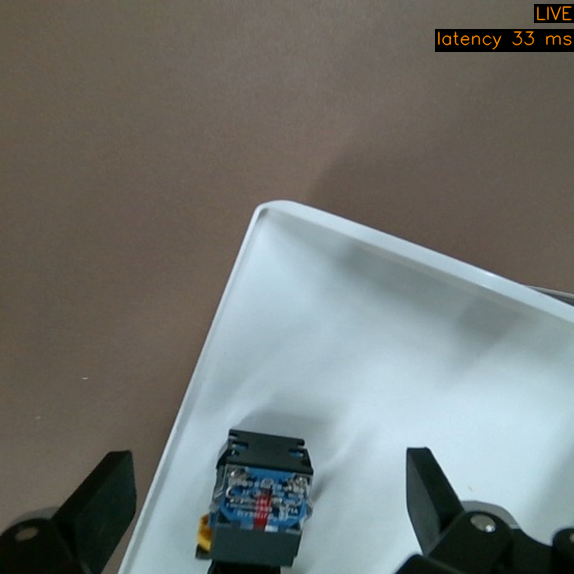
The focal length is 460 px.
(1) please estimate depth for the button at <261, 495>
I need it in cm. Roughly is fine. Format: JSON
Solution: {"result_cm": 17}
